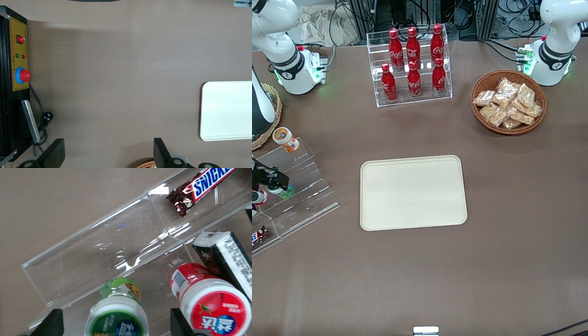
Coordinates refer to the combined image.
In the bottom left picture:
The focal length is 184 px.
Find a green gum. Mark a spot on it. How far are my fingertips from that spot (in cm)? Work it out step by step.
Where the fingertips would meet: at (118, 310), depth ≈ 15.5 cm
Green gum: at (117, 325), depth ≈ 15.1 cm
Ahead = object depth − fingertip depth = 15.1 − 15.5 = -0.4 cm
Right of the fingertips ≈ -0.1 cm
Down from the fingertips ≈ 1.1 cm
Total distance = √(ahead² + right² + down²) = √((-0.4)² + (-0.1)² + 1.1²) = 1.2 cm
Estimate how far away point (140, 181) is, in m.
0.31
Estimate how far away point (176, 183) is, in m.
0.31
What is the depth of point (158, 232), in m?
0.31
